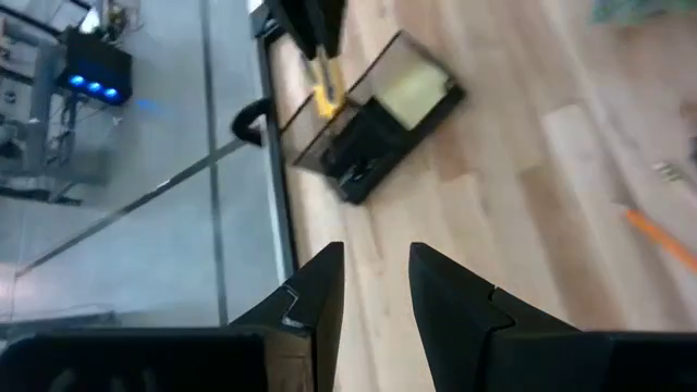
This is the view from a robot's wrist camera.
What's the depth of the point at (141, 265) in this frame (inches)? Roughly 101.3 in
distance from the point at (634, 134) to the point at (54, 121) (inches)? Roughly 171.7 in
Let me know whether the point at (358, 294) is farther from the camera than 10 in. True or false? True
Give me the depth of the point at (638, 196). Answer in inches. Roughly 12.5 in
